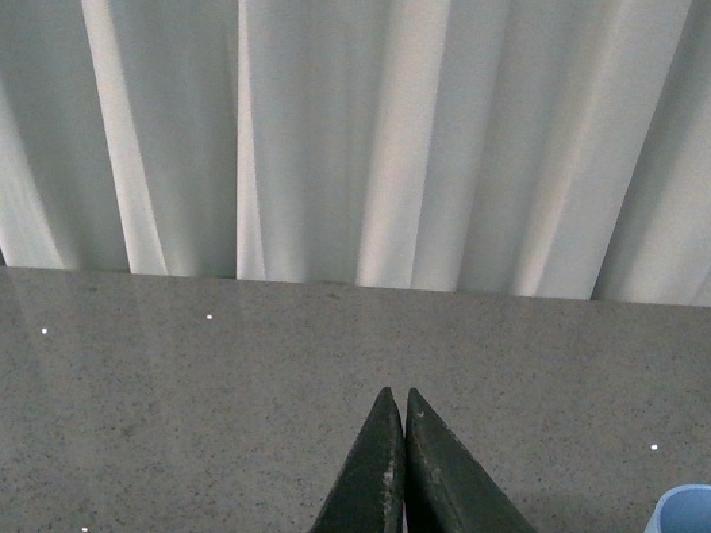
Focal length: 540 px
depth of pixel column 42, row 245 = 64.0 cm
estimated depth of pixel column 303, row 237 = 63.3 cm
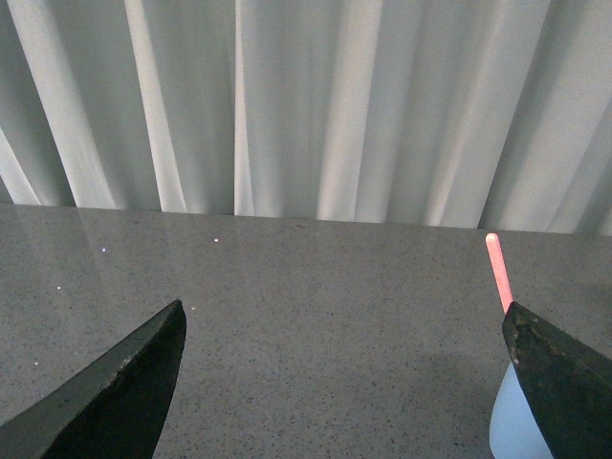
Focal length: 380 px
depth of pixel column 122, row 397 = 7.0 cm
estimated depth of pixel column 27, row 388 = 37.9 cm
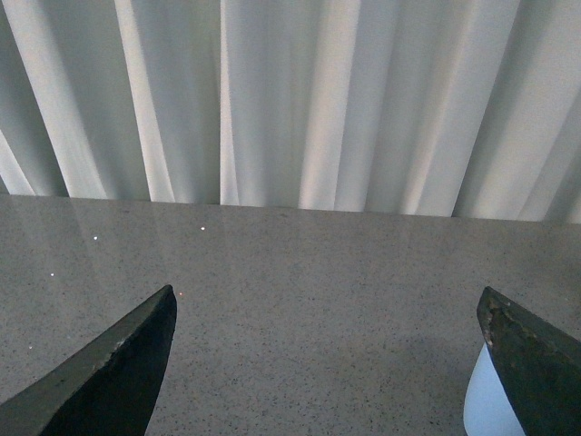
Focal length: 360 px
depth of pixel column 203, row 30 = 54.4 cm
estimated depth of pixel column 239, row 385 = 37.0 cm
